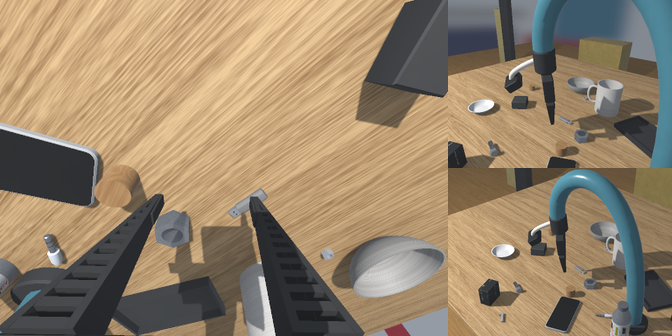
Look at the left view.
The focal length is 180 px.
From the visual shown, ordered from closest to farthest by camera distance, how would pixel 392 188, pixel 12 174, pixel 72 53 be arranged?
pixel 72 53 → pixel 12 174 → pixel 392 188

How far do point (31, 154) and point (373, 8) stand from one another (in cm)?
30.8

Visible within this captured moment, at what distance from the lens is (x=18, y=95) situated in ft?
0.485

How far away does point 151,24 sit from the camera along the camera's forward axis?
0.438ft

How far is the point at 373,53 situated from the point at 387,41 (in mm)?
11

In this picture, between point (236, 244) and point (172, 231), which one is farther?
point (236, 244)

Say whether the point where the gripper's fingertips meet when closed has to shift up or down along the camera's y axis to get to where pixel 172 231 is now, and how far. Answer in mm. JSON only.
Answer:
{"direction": "down", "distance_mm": 57}

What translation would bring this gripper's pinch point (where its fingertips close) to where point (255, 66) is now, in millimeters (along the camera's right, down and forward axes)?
(39, -109, 13)

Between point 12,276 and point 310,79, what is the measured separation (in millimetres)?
427

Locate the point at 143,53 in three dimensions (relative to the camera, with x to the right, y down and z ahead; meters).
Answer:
(-0.061, -0.088, 0.142)

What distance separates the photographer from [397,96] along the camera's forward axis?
0.588 feet

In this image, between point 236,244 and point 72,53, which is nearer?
point 72,53

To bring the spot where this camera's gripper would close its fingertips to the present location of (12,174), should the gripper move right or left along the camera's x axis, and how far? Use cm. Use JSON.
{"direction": "left", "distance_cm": 18.5}

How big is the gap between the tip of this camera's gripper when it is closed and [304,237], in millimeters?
209

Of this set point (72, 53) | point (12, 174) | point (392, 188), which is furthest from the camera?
point (392, 188)

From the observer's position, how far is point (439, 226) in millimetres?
298

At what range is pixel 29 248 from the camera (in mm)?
234

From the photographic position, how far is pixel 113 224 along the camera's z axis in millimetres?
227

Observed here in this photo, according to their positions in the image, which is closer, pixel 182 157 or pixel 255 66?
pixel 255 66

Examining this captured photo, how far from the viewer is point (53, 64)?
0.459ft

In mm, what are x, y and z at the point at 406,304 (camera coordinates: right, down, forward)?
(450, 337, 455)

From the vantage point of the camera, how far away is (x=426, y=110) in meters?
0.190

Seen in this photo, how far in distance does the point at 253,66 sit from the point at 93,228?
0.836ft

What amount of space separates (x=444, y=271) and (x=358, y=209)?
33.5cm

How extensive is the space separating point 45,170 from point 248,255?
0.882ft

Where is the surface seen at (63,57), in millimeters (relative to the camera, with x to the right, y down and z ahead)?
(-120, -83, 138)

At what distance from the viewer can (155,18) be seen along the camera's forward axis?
13.2 cm
